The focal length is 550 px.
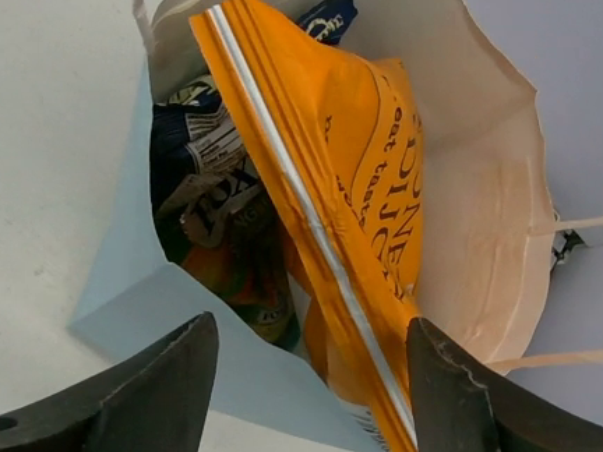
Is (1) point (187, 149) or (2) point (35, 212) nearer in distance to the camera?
(1) point (187, 149)

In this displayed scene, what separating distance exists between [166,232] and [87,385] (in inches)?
8.93

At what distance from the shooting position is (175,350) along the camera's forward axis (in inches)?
4.42

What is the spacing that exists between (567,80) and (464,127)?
0.287 m

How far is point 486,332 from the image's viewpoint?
0.781 ft

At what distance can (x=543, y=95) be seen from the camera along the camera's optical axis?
0.542 meters

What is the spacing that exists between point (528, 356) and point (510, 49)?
0.311 metres

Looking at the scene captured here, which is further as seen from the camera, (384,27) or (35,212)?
(35,212)

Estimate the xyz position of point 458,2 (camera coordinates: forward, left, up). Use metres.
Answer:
(0.252, -0.072, 0.102)

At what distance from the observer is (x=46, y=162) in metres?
0.415

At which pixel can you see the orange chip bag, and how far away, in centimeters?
[339, 190], 13.8 centimeters

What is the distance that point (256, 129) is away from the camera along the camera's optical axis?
0.437 ft

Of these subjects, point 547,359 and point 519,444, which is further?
point 547,359

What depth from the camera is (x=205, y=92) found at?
0.233 metres

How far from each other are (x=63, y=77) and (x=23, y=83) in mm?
28

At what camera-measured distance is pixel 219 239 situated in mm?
337

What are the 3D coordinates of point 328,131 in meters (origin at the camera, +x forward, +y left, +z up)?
(0.150, -0.008, 0.025)

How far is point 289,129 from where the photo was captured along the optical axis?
0.134 m
